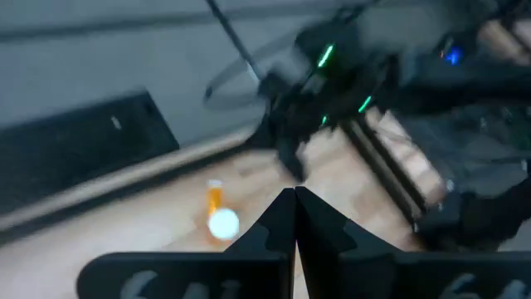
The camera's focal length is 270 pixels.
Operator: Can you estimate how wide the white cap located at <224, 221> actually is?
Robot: 0.051 m
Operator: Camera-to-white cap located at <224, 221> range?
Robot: 0.434 m
